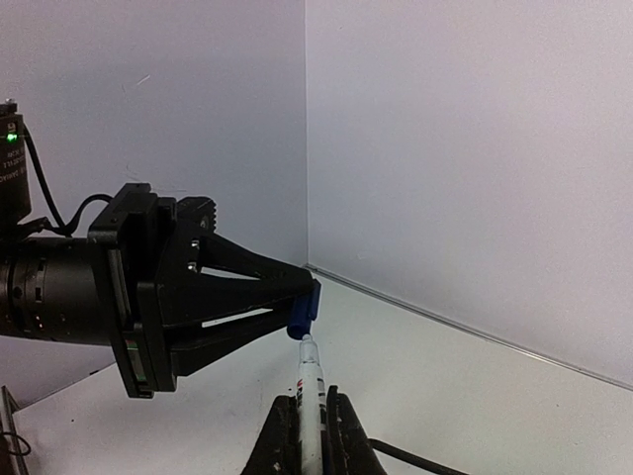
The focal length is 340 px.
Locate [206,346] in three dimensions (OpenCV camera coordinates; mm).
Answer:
(-49, 50, 151)

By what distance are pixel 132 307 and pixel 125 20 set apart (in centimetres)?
50.1

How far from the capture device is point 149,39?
441mm

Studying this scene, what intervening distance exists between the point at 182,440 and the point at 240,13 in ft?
2.380

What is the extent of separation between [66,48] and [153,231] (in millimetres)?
434

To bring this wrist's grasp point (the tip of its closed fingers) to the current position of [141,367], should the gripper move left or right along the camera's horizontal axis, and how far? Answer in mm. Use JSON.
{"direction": "left", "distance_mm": 83}

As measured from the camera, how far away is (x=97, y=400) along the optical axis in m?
0.427

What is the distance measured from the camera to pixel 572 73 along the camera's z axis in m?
0.370

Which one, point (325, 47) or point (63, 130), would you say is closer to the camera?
point (63, 130)

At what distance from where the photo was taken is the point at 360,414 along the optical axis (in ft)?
1.437

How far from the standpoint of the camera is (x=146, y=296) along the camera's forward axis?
0.426 feet

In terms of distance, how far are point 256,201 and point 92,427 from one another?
0.536 meters

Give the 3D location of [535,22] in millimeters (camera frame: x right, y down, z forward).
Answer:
(356, -343, 376)

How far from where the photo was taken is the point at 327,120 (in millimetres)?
726

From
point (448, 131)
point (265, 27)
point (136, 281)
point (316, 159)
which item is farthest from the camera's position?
point (316, 159)

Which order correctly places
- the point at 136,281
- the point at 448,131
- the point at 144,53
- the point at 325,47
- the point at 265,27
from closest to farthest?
the point at 136,281 < the point at 144,53 < the point at 448,131 < the point at 265,27 < the point at 325,47

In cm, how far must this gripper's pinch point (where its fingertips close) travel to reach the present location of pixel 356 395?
42.5

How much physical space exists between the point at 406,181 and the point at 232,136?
0.348 m

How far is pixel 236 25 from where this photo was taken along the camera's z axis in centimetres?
55.0

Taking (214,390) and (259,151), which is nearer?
(214,390)

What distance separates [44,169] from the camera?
38.2cm

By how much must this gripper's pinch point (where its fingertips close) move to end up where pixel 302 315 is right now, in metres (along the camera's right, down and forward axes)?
(-0.006, -0.014, 0.073)

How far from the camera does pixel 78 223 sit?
0.426m

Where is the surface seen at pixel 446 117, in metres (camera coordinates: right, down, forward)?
(0.244, -0.220, 0.547)

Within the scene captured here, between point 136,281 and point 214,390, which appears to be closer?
point 136,281

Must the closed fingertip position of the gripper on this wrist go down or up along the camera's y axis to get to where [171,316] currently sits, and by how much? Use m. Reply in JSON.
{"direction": "up", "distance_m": 0.019}

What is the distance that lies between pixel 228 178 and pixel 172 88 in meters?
0.211
